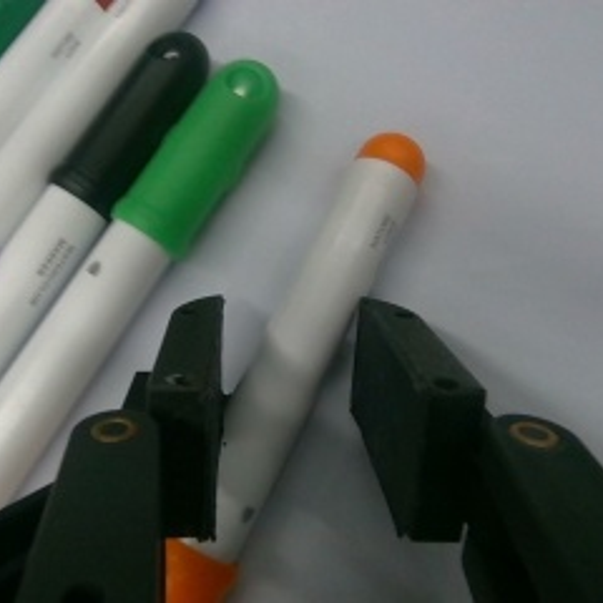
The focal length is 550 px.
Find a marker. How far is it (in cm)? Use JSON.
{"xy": [267, 408], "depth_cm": 10.4}
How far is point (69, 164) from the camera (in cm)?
11.7
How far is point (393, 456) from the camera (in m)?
0.078
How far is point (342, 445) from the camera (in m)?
0.109
